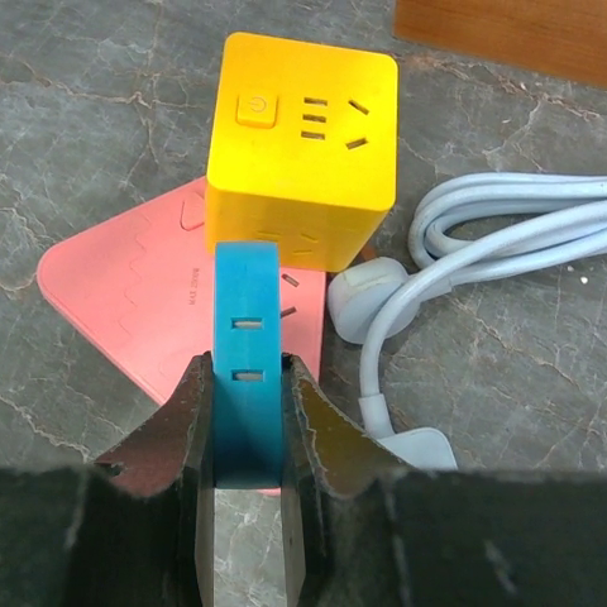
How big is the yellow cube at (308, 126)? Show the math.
Real span ≈ 7.8 cm
Endpoints: (288, 266), (321, 46)
Span in the image = √((321 - 288)² + (266 - 46)²) = 222 px
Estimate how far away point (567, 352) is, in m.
0.227
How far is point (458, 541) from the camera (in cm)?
3.2
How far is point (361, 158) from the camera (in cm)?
17.1
